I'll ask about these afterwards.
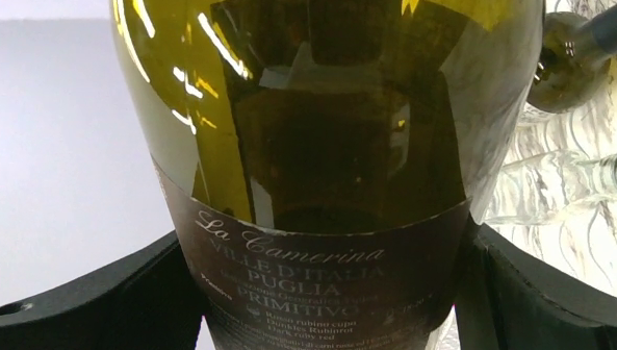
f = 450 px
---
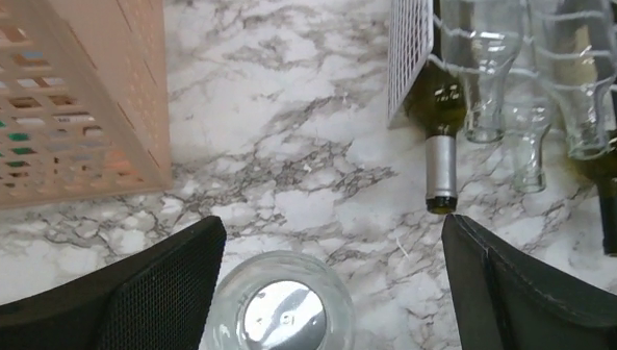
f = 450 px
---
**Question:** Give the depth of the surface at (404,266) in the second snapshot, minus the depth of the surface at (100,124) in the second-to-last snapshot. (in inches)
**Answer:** -11.9 inches

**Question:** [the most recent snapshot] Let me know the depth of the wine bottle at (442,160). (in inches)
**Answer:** 15.9 inches

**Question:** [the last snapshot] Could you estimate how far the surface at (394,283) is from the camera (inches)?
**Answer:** 16.5 inches

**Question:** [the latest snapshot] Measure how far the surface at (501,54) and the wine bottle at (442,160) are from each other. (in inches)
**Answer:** 4.3 inches

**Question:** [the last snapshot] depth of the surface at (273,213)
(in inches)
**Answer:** 17.0 inches

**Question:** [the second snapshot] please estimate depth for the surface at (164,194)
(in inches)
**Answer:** 17.0 inches

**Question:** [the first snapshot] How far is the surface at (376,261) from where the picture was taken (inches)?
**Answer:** 2.9 inches

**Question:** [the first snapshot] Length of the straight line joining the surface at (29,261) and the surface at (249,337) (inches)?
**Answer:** 25.8 inches

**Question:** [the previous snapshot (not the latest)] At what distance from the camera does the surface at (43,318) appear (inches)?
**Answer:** 2.9 inches

